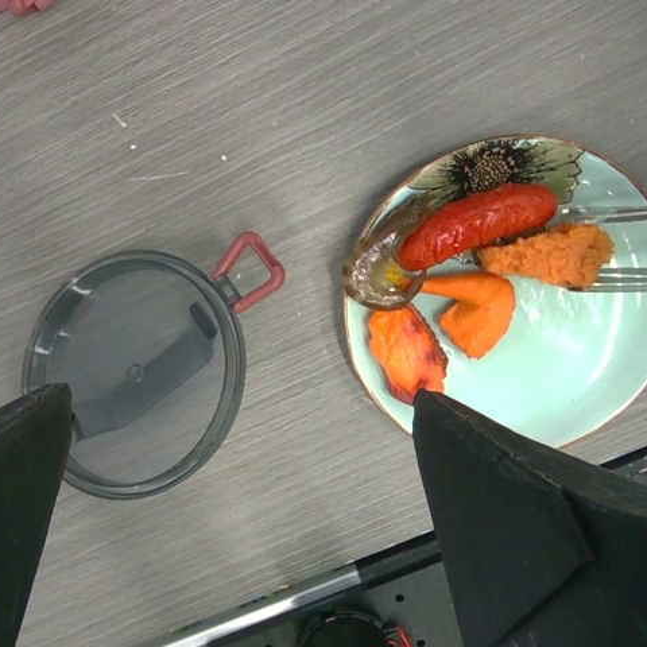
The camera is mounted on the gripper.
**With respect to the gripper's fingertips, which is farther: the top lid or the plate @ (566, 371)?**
the plate

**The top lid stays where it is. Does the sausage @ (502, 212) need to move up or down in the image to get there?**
down

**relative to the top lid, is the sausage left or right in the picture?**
right

